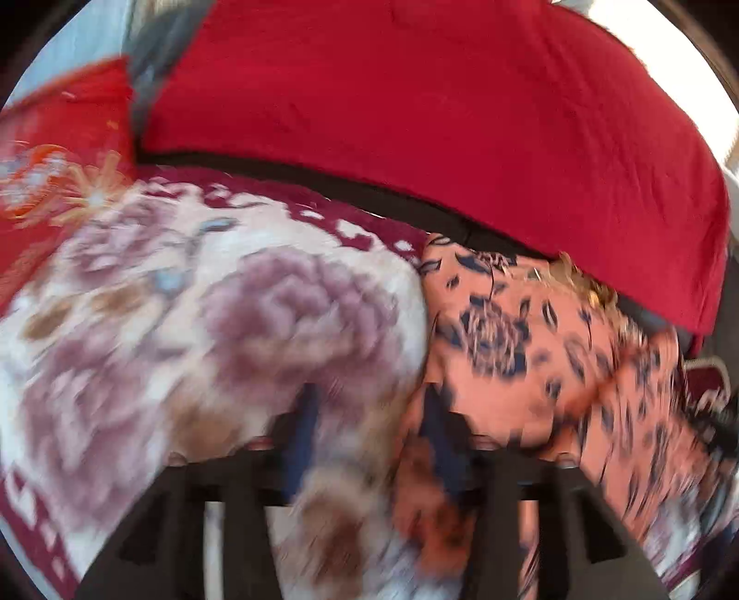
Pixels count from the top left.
Weighing the plush floral blanket located at x=185, y=300 against the red fleece cover located at x=439, y=116 for camera distance, the nearer is the plush floral blanket.
A straight line from the red fleece cover located at x=439, y=116 to the plush floral blanket located at x=185, y=300 would be 32.8 cm long.
Comparing how far pixel x=346, y=237 and pixel x=225, y=160 are from the camera, the farther is pixel x=225, y=160.
The camera sees pixel x=449, y=123 at a depth of 27.4 cm.
